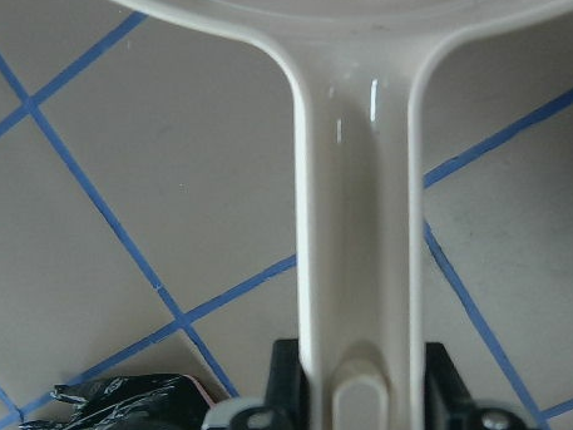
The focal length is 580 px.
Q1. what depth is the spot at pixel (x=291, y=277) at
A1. About 500 millimetres.

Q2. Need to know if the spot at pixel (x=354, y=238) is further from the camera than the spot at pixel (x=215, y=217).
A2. No.

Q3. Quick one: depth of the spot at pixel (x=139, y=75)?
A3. Its depth is about 494 millimetres.

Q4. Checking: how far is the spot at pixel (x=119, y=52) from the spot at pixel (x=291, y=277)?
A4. I'd say 236 millimetres.

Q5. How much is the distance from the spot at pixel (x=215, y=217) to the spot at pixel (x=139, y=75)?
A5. They're about 132 millimetres apart.

